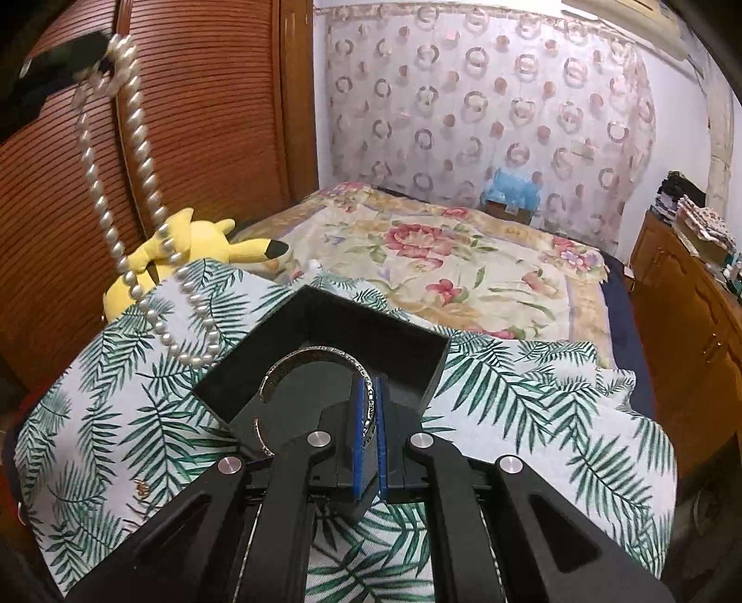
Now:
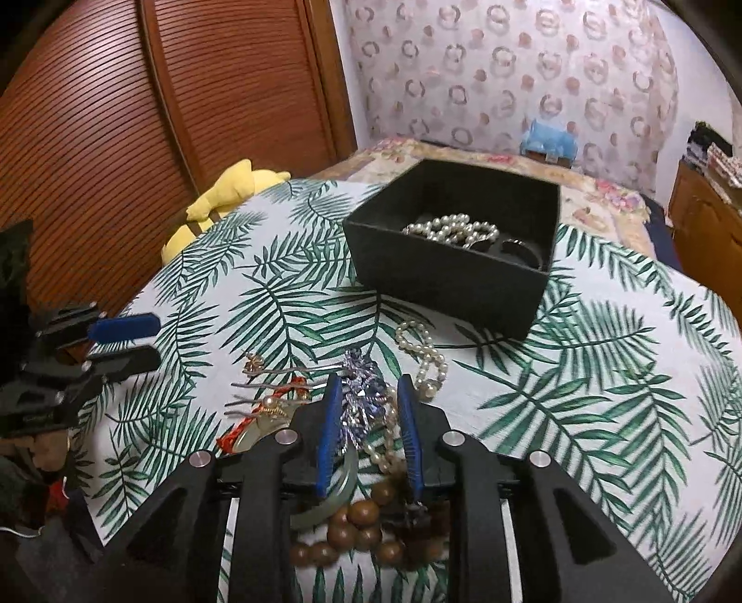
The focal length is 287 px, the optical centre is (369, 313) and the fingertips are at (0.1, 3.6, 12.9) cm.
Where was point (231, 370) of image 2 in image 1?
[128, 486]
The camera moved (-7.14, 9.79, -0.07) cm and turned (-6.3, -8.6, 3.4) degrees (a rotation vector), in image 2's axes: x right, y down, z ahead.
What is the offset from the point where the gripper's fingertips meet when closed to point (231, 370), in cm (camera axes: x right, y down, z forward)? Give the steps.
Same point in image 1: (128, 486)
Lens distortion: too large to triangulate
Depth by eye ≈ 18.4 cm
Right of the camera ≈ -9.9 cm
Down from the camera ≈ 4.1 cm
From the fingertips = (right, down, depth) − fingertips = (-9.9, 4.1, 18.4) − (0.1, 3.6, 12.9) = (-10.0, 0.5, 5.5) cm
Would closing now pinch that exact spot? no
